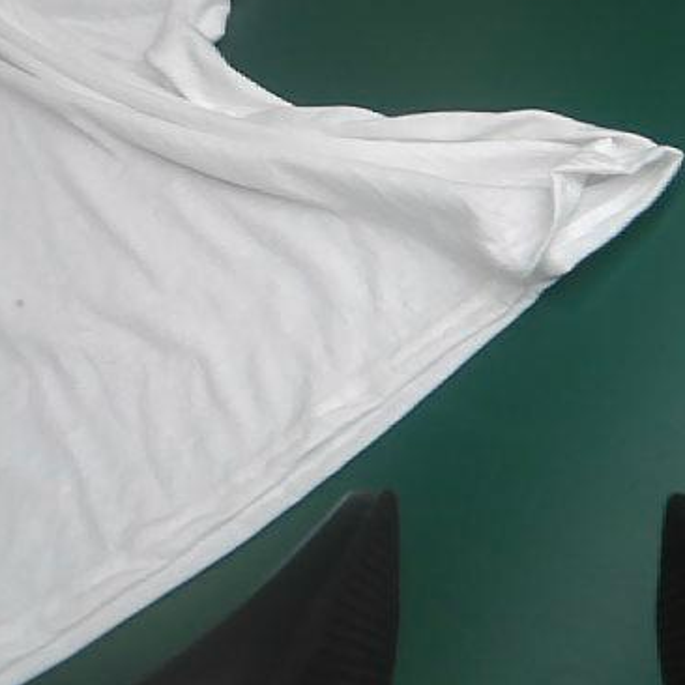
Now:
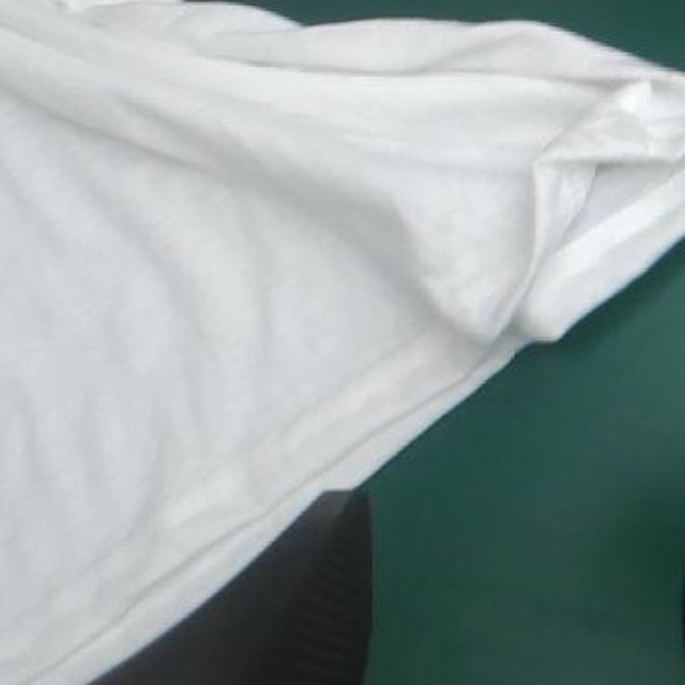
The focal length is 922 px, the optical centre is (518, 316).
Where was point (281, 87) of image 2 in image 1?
[384, 150]
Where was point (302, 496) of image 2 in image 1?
[409, 391]
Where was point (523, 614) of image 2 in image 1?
[555, 444]
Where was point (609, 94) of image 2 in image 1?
[588, 144]
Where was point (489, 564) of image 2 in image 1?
[531, 418]
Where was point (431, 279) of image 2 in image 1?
[491, 244]
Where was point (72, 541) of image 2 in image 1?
[244, 440]
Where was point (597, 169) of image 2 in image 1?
[586, 181]
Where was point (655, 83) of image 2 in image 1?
[615, 138]
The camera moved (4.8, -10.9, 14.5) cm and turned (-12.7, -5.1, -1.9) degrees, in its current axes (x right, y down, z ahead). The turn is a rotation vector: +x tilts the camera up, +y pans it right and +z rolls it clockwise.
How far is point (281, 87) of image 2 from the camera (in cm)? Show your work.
In image 1: (384, 150)
Lens distortion: small
Corrected for the turn = (384, 150) rotated by (12.7, 5.1, 1.9) degrees = (470, -74)
Shift in x = 470 - 281 = 189 px
Pixels from centre = 470 - 518 = -48 px
Depth = (focal length * move right - pixels from centre * move ahead) / shift = (922 * 4.8 - (-48) * 14.5) / 189 = (4425.6 - (-696)) / 189 = 5121.6 / 189 = 27.1 cm
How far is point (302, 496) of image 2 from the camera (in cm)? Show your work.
In image 1: (409, 391)
Lens distortion: small
Corrected for the turn = (409, 391) rotated by (12.7, 5.1, 1.9) degrees = (492, 183)
Shift in y = 183 - 496 = -313 px
Pixels from centre = 183 - 316 = -133 px
Depth = (focal length * move down - pixels from centre * move ahead) / shift = (922 * (-10.9) - (-133) * 14.5) / (-313) = (-10049.8 - (-1928.5)) / (-313) = -8121.3 / (-313) = 25.9 cm
